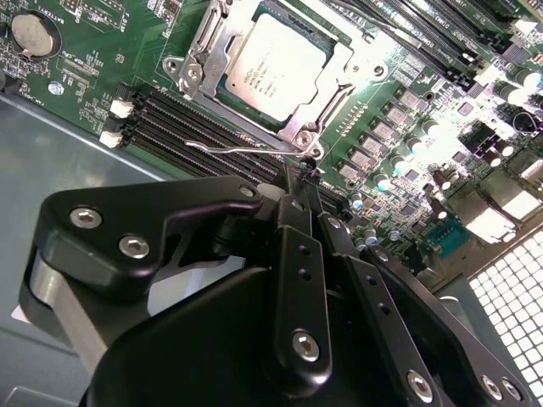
Give me the depth of the surface at (67,38). A rough figure will do. Write numbers in words.
=> one hundred seventy-four millimetres
camera to the cpu cover @ (203,58) distance pls
A rough figure will do. Write numbers in words.
=> one hundred seventy-three millimetres
Which has more distance from the camera: the surface at (232,131) or the surface at (95,348)?
=> the surface at (232,131)
Give the depth of the surface at (157,43) relative to the camera. A rough figure will do. Write numbers in words.
=> one hundred seventy-three millimetres
Please give distance of the cpu cover @ (203,58) from the surface at (127,203). A rough figure will do. Write numbers in words.
=> one hundred eighteen millimetres
Is the surface at (127,203) at less than 200 millimetres from the camera? True or false?
=> true
